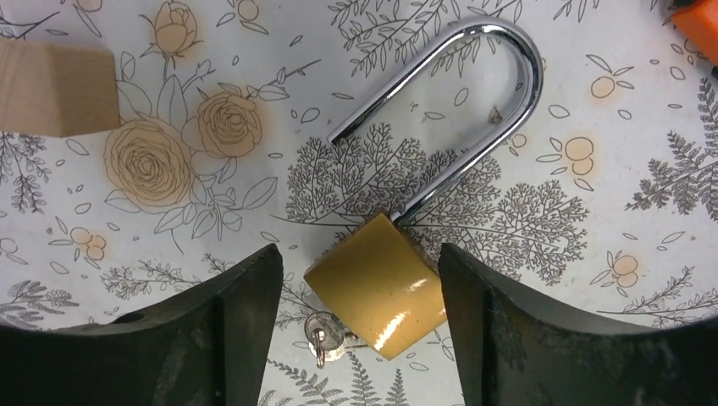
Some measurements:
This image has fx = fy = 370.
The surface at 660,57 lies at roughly 134 millimeters from the camera.
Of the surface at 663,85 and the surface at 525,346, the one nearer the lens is the surface at 525,346.
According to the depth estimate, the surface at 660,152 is 145 millimeters from the camera.
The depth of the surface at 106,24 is 138 millimeters.
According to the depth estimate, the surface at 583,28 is 133 millimeters from the camera.
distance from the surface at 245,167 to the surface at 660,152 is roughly 169 millimeters
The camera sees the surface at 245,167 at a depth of 154 millimeters.
